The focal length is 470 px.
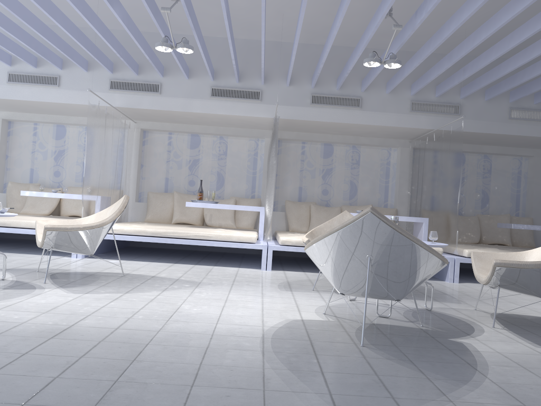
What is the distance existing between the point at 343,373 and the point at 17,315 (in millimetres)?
1869

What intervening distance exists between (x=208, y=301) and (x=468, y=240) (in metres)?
5.18

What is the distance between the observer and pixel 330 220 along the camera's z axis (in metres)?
4.85

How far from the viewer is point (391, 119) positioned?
6568 millimetres

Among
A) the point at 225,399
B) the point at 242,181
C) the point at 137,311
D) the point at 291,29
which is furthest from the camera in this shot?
the point at 242,181

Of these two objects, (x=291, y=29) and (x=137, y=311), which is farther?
(x=291, y=29)

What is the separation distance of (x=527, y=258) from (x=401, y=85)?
351 cm

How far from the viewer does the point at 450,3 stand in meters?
5.10

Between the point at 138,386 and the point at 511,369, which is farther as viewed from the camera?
the point at 511,369

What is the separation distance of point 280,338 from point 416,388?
0.84 meters

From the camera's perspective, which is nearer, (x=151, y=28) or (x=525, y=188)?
(x=151, y=28)

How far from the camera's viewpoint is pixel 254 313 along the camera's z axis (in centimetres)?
314

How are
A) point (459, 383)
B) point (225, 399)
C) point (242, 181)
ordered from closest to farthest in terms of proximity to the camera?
point (225, 399), point (459, 383), point (242, 181)

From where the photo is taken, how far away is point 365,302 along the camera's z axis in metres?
2.59

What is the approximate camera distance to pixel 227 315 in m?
3.04

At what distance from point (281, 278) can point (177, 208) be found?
294 cm

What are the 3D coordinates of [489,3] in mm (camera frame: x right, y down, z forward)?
(2354, -2138, 5037)

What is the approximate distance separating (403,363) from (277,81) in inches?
196

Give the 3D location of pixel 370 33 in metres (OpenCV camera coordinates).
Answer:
(0.96, -1.63, 4.51)

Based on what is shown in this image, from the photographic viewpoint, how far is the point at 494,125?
6596 mm

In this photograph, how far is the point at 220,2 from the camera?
546 centimetres

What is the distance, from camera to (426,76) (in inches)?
236

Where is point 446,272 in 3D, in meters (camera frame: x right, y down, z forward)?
(2.10, 0.83, 5.60)
